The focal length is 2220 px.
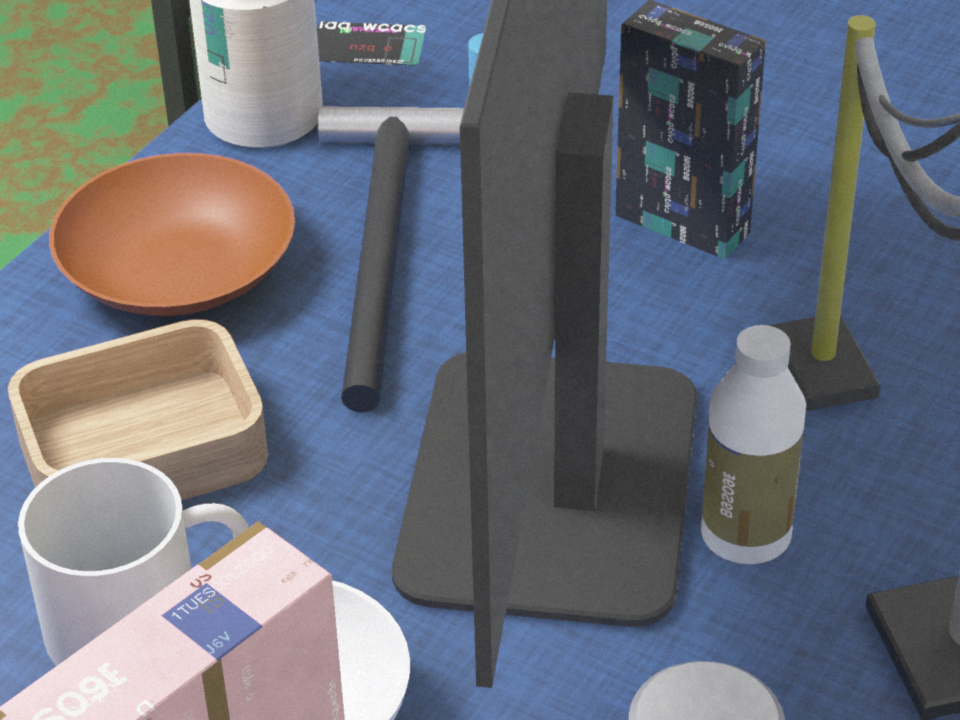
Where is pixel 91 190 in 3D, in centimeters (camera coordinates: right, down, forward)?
(-27.3, -11.9, 156.0)

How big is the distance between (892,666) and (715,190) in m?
0.383

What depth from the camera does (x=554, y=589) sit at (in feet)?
4.288

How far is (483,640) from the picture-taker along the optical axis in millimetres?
1067

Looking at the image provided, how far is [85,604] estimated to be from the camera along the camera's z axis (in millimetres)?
1225

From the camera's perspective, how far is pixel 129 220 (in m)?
1.571

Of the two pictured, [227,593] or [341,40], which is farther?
[341,40]

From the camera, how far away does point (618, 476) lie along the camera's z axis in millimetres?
1375

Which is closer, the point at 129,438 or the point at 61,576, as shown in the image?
the point at 61,576

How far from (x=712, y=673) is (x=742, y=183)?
416mm

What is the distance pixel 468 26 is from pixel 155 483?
620 millimetres

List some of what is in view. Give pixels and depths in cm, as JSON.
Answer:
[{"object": "monitor", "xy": [514, 316], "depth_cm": 104.8}, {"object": "tray", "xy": [145, 408], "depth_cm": 143.8}]

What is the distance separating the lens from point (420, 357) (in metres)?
1.475

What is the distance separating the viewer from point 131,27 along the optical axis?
10.711 ft

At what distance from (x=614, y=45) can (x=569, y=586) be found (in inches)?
22.73

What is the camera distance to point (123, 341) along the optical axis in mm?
1427

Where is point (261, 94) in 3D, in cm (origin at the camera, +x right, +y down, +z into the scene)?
(-15.8, -19.2, 160.9)

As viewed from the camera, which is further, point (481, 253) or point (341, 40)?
point (341, 40)
